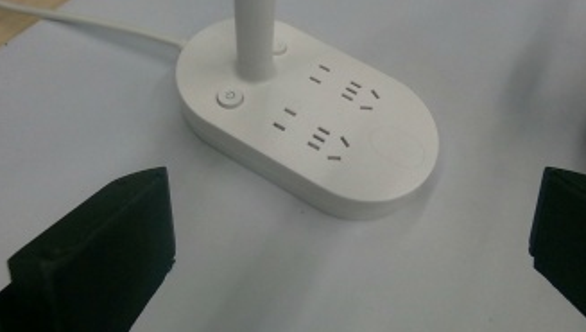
1. Does the gap between the lens and the round button at x=232, y=97 exceed 0.1 metres? Reply YES or NO.
YES
2. Compare the depth of the surface at x=6, y=189 and the post at x=255, y=2; which is closer to the camera?
post at x=255, y=2
3. What's the camera's distance to the surface at x=33, y=162 (metres)?
0.249
4. What's the spatial distance between the post at x=255, y=2 and the round button at x=232, y=97 (metres)?
0.063
5. For this image, determine the depth of the surface at x=176, y=270. (in metres)
0.225
